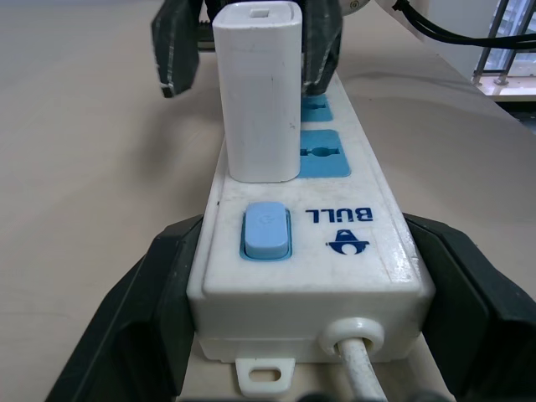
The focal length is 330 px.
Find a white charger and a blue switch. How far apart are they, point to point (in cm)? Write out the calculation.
White charger: pixel (258, 93), depth ≈ 8.5 cm
Blue switch: pixel (266, 233), depth ≈ 8.1 cm
Difference across the image ≈ 3.6 cm
Depth difference = 8.5 - 8.1 = 0.4 cm
Straight-line distance = √(difference across the image² + depth difference²) = √(3.6² + 0.4²) = 3.6 cm
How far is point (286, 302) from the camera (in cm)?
7.4
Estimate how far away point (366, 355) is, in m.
0.07
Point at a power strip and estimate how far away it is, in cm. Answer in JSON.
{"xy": [378, 268], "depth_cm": 7.6}
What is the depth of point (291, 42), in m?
0.08
